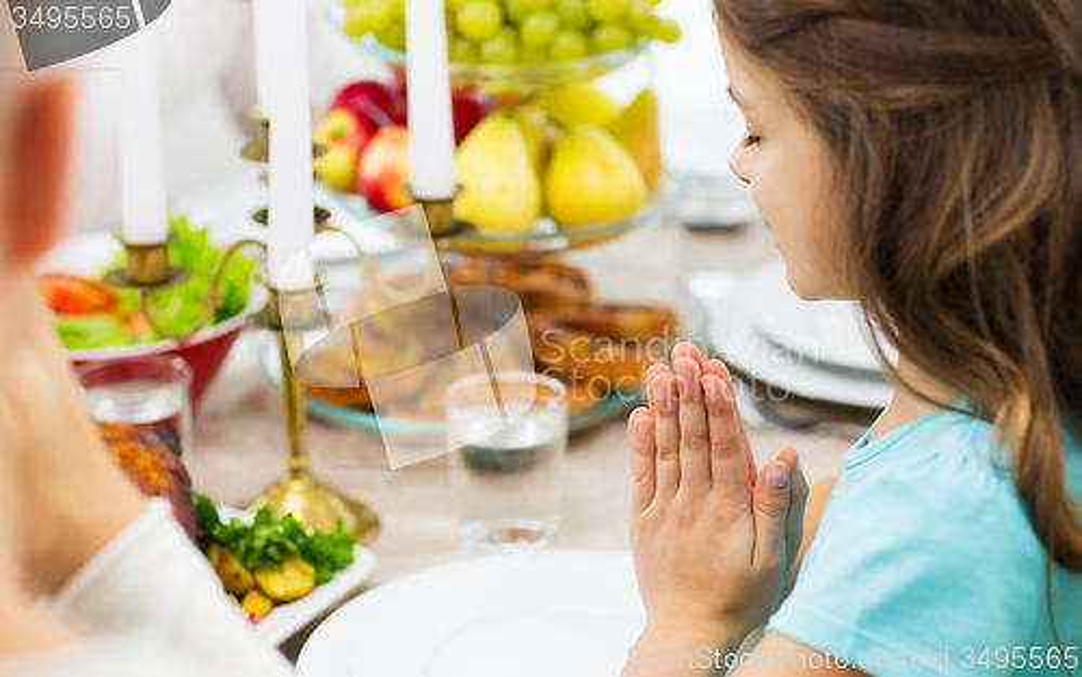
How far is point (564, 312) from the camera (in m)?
1.815
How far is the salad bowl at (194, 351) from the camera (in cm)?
171.7
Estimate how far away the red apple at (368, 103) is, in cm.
186.7
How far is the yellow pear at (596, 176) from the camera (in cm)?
176.1
